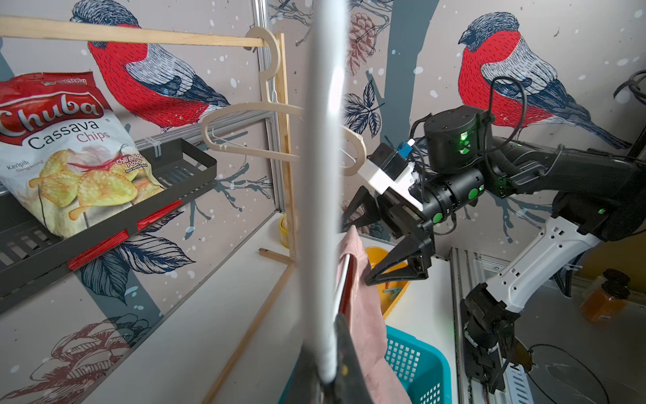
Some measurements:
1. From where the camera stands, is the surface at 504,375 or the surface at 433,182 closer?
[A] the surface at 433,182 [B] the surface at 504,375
A
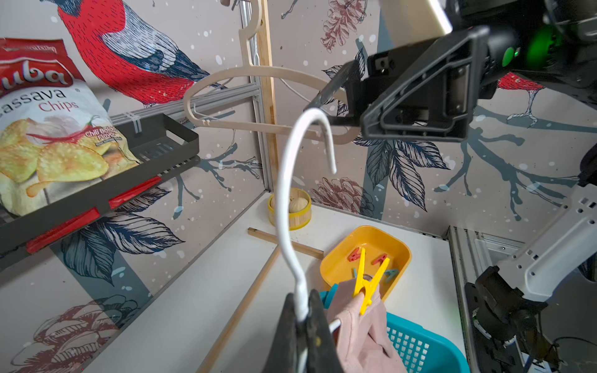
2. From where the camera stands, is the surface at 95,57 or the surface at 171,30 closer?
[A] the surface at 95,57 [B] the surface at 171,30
A
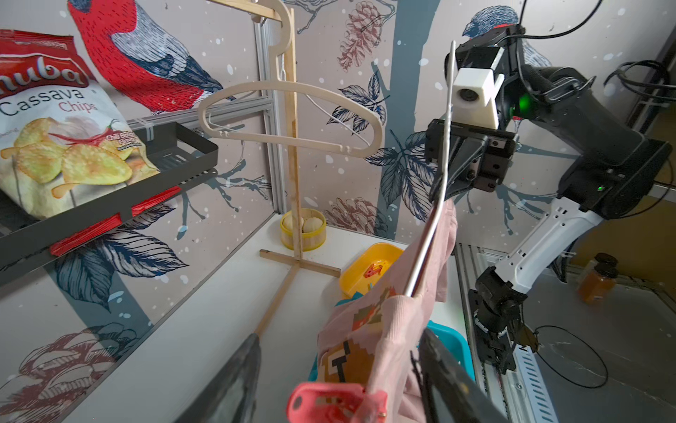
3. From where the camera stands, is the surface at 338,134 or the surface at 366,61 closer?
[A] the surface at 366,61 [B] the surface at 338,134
A
